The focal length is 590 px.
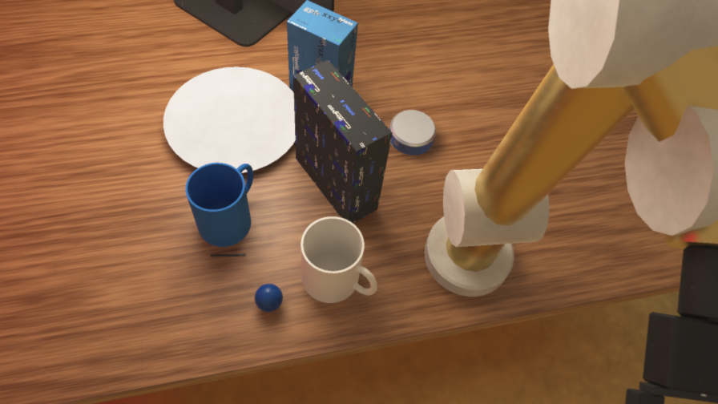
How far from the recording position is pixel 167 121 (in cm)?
105.5

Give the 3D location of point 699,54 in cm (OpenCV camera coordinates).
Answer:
(24.3, -10.6, 42.0)

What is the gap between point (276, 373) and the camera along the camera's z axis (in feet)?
5.31

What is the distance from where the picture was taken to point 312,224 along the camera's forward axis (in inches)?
33.83

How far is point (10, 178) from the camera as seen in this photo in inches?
39.05

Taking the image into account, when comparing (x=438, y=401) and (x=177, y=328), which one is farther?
(x=438, y=401)

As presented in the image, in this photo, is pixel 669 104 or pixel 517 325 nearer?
pixel 669 104

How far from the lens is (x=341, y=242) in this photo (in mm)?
927

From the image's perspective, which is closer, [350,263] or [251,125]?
[350,263]

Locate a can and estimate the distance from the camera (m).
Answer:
(413, 132), 1.061 m

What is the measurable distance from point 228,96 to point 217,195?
0.23 meters

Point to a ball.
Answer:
[268,297]

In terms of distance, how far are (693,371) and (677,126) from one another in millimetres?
182

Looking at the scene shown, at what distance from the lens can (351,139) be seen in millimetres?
818

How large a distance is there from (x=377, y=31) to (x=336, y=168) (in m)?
0.46

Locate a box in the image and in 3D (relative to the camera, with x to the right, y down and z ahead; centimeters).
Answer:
(320, 41), at (-6.4, -26.9, 98.1)

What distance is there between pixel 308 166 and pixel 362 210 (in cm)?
12.7

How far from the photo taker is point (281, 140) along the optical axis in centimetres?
105.8

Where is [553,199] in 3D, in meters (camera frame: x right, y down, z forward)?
(0.348, -0.004, 1.050)

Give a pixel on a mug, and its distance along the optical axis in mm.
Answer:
(219, 194), 974 mm

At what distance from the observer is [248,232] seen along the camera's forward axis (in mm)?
970
